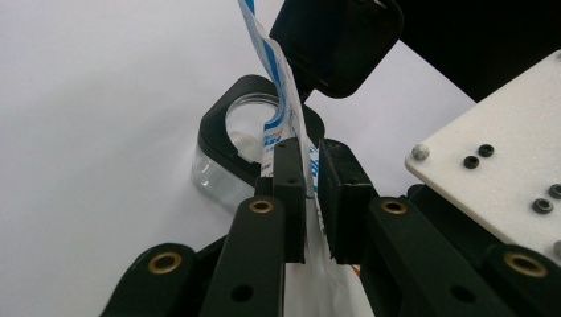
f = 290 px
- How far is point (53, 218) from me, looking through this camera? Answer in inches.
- Roughly 7.8 inches.
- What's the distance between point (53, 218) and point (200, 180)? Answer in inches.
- 4.0 inches
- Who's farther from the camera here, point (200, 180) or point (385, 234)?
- Point (200, 180) is deeper.
